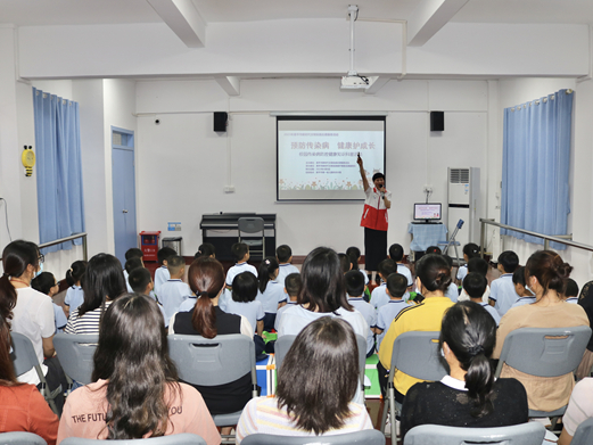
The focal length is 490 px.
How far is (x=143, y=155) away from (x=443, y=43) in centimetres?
551

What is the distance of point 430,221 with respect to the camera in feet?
26.4

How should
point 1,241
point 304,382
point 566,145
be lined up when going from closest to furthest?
point 304,382, point 1,241, point 566,145

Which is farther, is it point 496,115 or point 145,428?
point 496,115

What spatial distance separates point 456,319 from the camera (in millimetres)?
1507

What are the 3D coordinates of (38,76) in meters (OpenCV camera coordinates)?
(-2.69, -1.52, 5.17)

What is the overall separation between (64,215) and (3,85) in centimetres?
178

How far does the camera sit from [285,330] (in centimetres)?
237

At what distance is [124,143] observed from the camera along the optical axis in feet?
26.7

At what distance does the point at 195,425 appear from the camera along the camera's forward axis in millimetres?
1481

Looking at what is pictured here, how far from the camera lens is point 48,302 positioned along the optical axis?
2.65 m

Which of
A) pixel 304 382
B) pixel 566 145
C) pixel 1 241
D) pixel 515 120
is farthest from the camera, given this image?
pixel 515 120

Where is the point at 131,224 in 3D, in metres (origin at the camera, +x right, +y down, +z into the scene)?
(-2.76, 0.04, 8.29)

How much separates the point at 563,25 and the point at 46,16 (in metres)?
5.20

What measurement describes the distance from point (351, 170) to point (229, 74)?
3.65m

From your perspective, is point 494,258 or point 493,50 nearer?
point 493,50

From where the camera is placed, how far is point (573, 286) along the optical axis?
333cm

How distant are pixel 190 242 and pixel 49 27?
4336 mm

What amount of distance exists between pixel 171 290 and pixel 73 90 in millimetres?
4628

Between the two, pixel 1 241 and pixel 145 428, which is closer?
pixel 145 428

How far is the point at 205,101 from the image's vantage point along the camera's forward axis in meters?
8.47

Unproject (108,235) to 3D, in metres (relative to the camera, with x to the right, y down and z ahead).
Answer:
(-2.67, 0.18, 7.05)

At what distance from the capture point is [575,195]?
5.51 m
